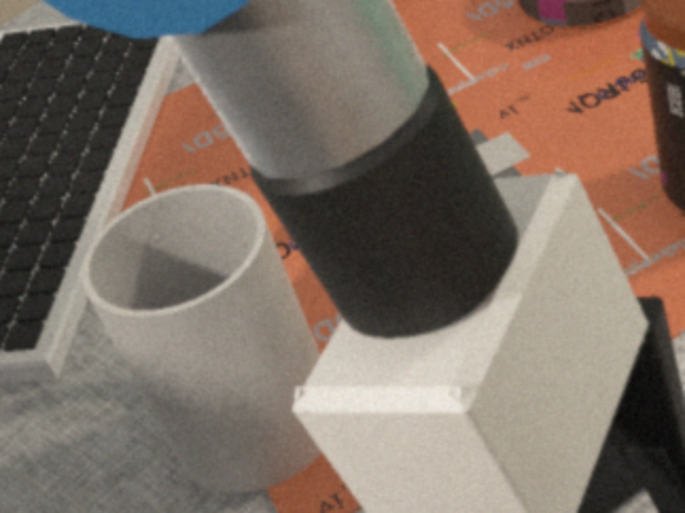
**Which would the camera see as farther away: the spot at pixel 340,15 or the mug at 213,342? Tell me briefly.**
The mug at 213,342.

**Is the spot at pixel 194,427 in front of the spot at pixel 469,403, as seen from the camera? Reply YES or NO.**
NO.

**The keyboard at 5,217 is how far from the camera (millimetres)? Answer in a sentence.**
The depth is 795 millimeters.

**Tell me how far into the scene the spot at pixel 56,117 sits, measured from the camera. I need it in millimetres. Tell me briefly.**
854 millimeters or so.

